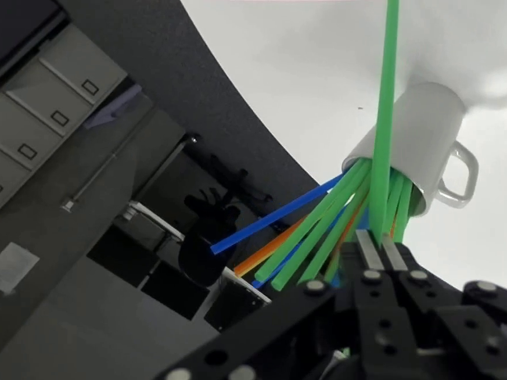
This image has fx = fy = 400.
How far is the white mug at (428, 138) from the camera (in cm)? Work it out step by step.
Real span: about 11.3 cm
Edge pixels: (417, 85), (442, 201)
Span in the image = sqrt((442 - 417)^2 + (201 - 85)^2) = 119 px
Depth = focal length * real span / span in the image = 400 * 11.3 / 119 = 38.0 cm
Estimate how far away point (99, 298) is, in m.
3.215
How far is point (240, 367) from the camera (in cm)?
8.8
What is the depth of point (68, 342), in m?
3.119
